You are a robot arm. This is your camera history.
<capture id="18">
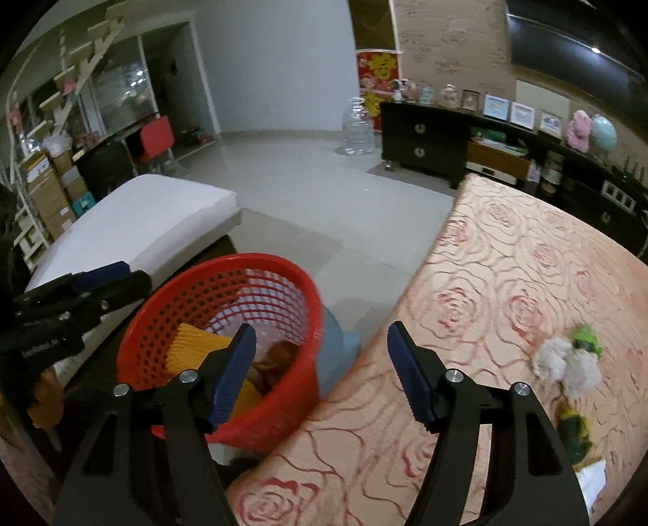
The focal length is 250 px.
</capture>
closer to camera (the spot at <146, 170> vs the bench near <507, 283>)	The bench near <507, 283>
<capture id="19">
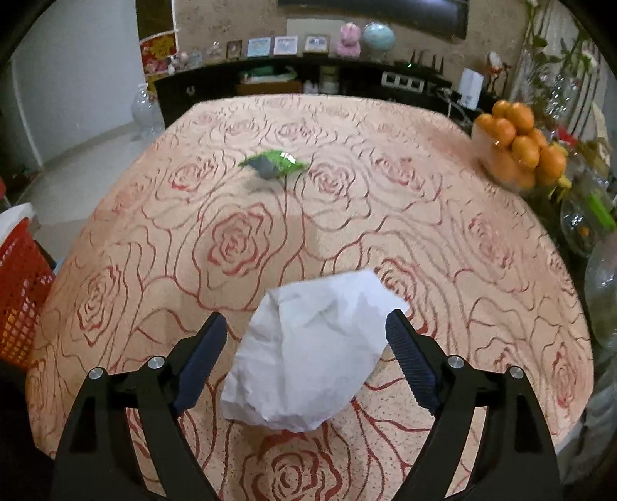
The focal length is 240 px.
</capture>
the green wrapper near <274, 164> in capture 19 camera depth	23.1 centimeters
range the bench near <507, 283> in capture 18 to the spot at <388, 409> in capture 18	22.1 centimeters
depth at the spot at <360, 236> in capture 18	100.6 centimeters
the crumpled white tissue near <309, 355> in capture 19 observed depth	12.1 centimeters
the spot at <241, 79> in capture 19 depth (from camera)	104.4 centimeters
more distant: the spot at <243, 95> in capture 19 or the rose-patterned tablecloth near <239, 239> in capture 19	The spot at <243, 95> in capture 19
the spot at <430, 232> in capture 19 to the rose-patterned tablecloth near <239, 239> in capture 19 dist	17.8 centimeters
